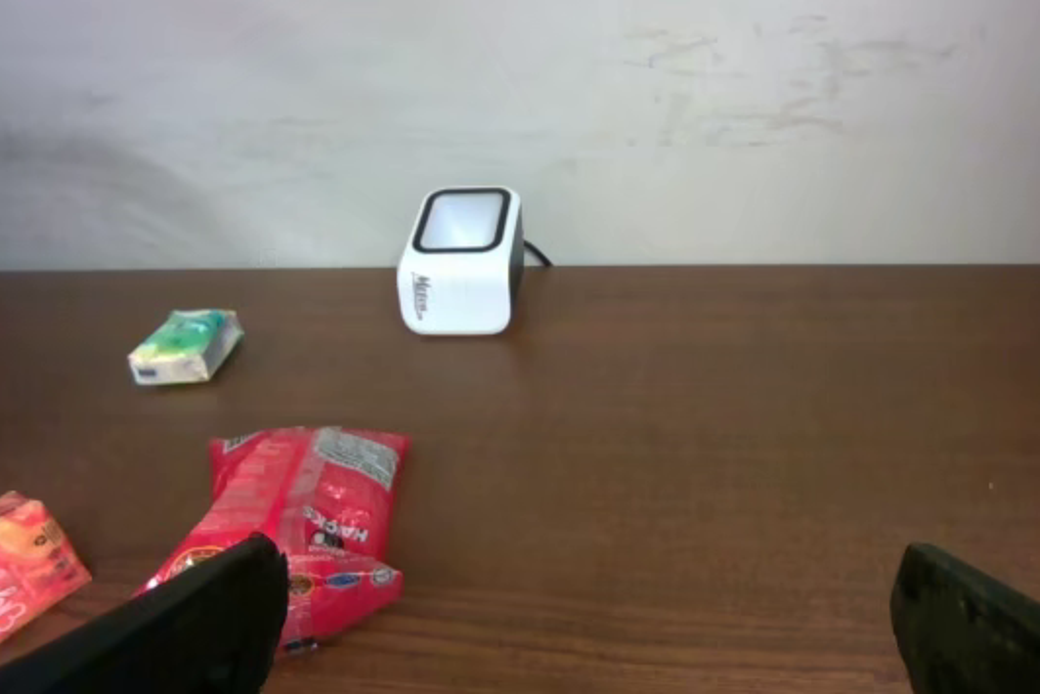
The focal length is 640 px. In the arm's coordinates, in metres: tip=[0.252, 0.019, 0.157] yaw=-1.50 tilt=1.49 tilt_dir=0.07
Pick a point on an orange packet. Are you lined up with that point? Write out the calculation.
Orange packet: at (26, 569)
Going straight down, the gripper lands: below the picture
Error right in the picture ≈ -0.261 m
Error up in the picture ≈ 0.130 m
Picture right, in the arm's axes = (cos(yaw), sin(yaw)) = (cos(-1.50), sin(-1.50)) = (0.071, -0.997)
Picture up, in the arm's axes = (-sin(yaw), cos(yaw)) = (0.997, 0.071)
Move = error right * picture right + error up * picture up = -0.261 * (0.071, -0.997) + 0.130 * (0.997, 0.071) = (0.111, 0.269) m
Goal = tip + move = (0.252, 0.019) + (0.111, 0.269) = (0.363, 0.288) m
Distance to move = sqrt(0.111^2 + 0.269^2) = 0.291 m
Lined up (within 0.02 m)? 0.291 >= 0.02, so no
